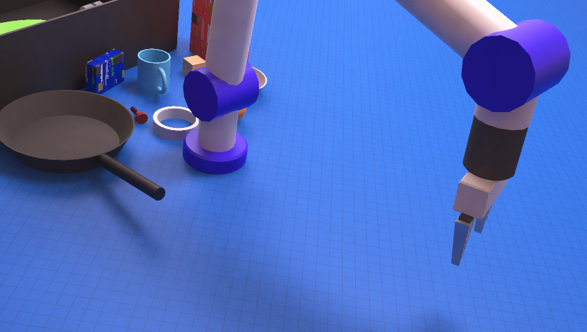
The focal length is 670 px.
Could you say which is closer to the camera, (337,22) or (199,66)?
(199,66)

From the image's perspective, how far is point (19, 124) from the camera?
1229 mm

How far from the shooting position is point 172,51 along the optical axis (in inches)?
62.98

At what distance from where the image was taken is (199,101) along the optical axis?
1.149 meters

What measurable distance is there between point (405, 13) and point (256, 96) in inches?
40.44

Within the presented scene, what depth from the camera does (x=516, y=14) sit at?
2218mm

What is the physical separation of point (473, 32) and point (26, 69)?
84.6 cm

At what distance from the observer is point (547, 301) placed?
41.84 inches

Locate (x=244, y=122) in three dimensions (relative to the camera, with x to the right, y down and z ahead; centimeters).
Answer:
(-10.1, -9.1, 138.0)

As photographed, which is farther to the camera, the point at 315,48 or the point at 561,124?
the point at 315,48

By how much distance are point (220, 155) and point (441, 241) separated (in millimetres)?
419

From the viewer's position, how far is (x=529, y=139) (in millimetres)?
1505

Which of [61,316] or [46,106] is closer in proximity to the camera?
[61,316]

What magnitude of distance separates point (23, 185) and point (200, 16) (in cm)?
62.4

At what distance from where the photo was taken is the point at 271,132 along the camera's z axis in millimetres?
1362

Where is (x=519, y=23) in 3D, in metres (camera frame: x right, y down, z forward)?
(0.273, -0.172, 0.803)

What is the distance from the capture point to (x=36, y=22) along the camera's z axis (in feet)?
4.996
